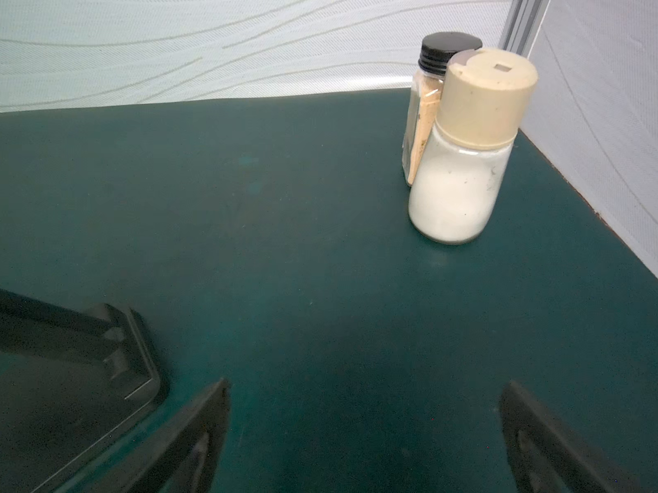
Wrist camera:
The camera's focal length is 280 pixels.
What's the left-right and up-down distance between where the gripper is pointing and the black stand at [72, 416], in m? Tell me briefly.
Answer:
About 0.139 meters left and 0.044 meters down.
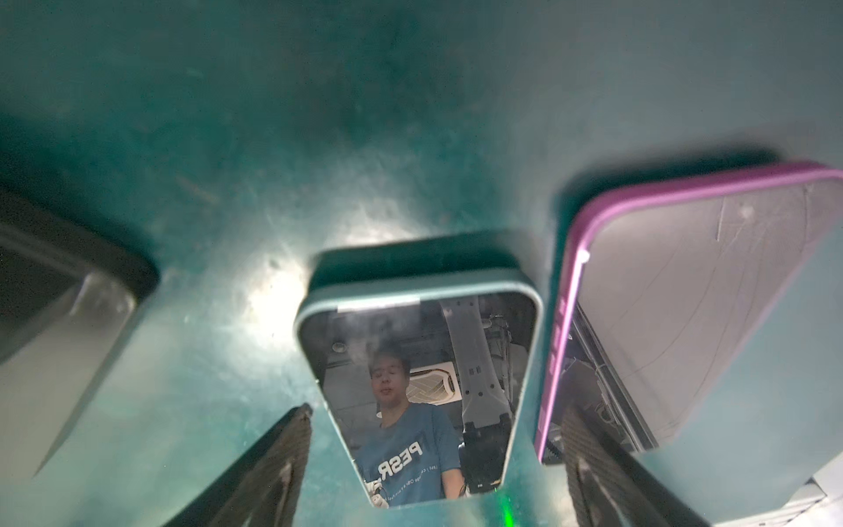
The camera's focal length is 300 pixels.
What's the left-right and up-down distance between where the gripper is pointing and the purple-cased phone at [630, 198], in m? Tell me briefly.
Answer:
About 0.048 meters right and 0.066 meters up.
